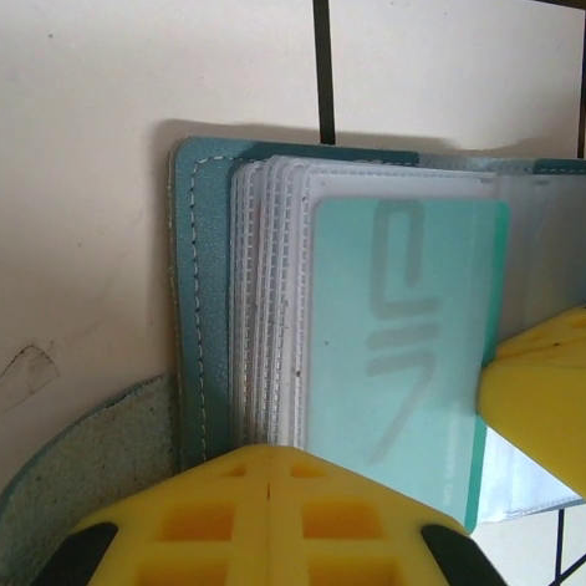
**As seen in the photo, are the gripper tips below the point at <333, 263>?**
yes

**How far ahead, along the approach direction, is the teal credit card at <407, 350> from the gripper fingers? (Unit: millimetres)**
around 20 mm

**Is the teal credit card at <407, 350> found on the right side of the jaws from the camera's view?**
yes

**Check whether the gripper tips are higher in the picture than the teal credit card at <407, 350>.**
no

